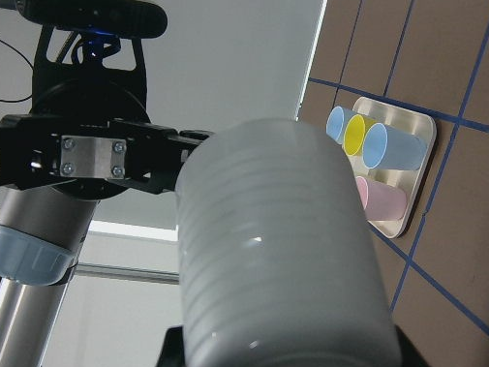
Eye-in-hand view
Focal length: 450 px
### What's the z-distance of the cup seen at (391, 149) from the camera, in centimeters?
Roughly 71.5 cm.

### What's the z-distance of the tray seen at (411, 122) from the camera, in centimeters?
Roughly 79.5 cm.

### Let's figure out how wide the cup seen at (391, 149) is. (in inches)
The cup seen at (391, 149): about 2.5 in.

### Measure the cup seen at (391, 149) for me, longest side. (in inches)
It's about 4.0 in long.

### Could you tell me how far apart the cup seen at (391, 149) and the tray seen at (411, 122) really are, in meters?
Approximately 0.113 m.

